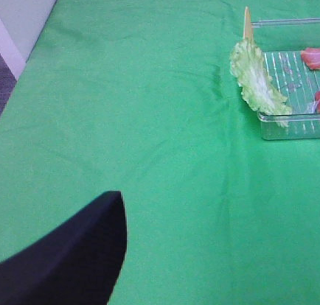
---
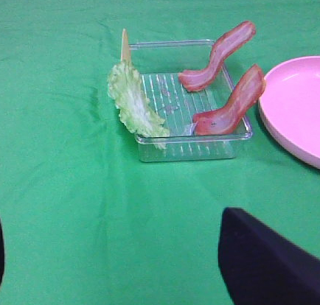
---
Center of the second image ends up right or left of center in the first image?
right
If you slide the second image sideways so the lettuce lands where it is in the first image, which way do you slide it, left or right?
right
